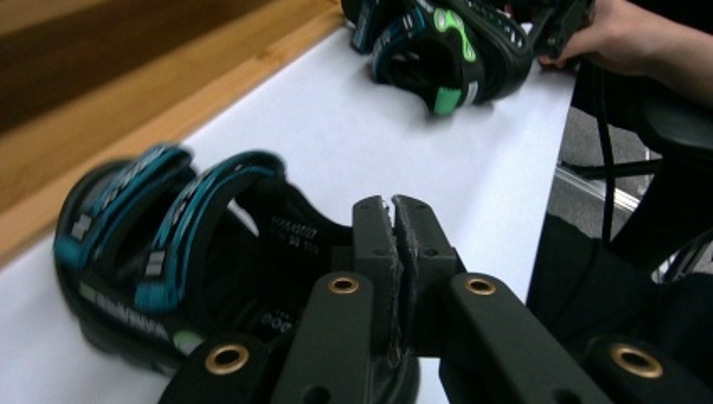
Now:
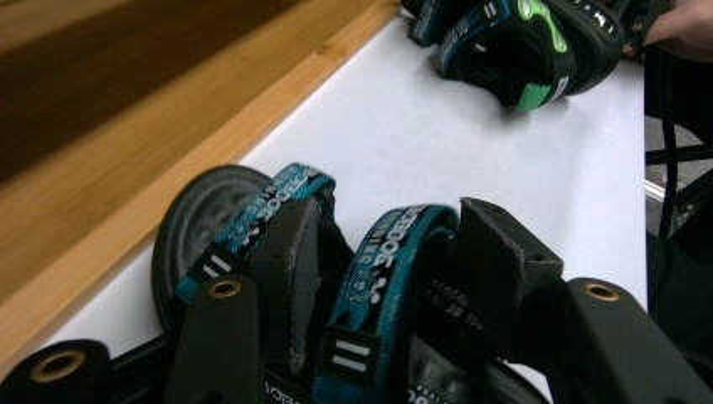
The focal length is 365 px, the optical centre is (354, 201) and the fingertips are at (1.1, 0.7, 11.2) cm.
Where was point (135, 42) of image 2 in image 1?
[86, 45]
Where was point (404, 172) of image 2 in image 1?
[321, 164]
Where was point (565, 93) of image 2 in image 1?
[483, 98]
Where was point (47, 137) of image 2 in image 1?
out of view
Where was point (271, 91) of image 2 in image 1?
[206, 90]
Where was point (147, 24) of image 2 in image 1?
[100, 28]
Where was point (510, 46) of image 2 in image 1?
[437, 55]
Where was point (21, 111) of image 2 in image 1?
out of view
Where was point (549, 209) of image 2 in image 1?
[454, 202]
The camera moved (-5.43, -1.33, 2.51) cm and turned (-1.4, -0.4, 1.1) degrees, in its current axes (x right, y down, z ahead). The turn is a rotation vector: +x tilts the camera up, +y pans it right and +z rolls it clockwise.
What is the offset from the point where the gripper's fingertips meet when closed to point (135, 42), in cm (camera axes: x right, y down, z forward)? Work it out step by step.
In image 1: (86, 45)
Lens distortion: small
With the camera's turn undone = (86, 45) rotated by (1.4, 0.4, -1.1) degrees = (84, 40)
Disparity in x = 84 − 135 = -51 px
Pixels from centre = 84 − 354 = -270 px
Depth = (focal length × move right − pixels from centre × move ahead) ÷ disparity = (365 × (-5.43) − (-270) × 2.51) ÷ (-51) = (-1981.95 − (-677.7)) ÷ (-51) = -1304.25 ÷ (-51) = 25.6 cm
Right of the camera ≈ -15.6 cm
Down from the camera ≈ -11.2 cm
Offset = (right, down, depth) − fingertips = (-15.6, -11.2, 25.6) − (1.1, 0.7, 11.2) = (-16.7, -11.9, 14.4) cm
Between the fingers? no
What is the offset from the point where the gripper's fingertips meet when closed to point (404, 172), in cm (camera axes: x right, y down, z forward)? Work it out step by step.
In image 1: (321, 164)
Lens distortion: small
With the camera's turn undone = (321, 164) rotated by (1.4, 0.4, -1.1) degrees = (323, 156)
Disparity in x = 323 − 404 = -81 px
Pixels from centre = 323 − 354 = -31 px
Depth = (focal length × move right − pixels from centre × move ahead) ÷ disparity = (365 × (-5.43) − (-31) × 2.51) ÷ (-81) = (-1981.95 − (-77.81)) ÷ (-81) = -1904.14 ÷ (-81) = 23.5 cm
Right of the camera = (x − centre x) × depth ÷ focal length = (404 − 354) × 23.5 ÷ 365 = 3.2 cm
Down from the camera = (y − centre y) × depth ÷ focal length = (172 − 201) × 23.5 ÷ 365 = -1.9 cm
Offset = (right, down, depth) − fingertips = (3.2, -1.9, 23.5) − (1.1, 0.7, 11.2) = (2.1, -2.6, 12.3) cm
Between the fingers? no
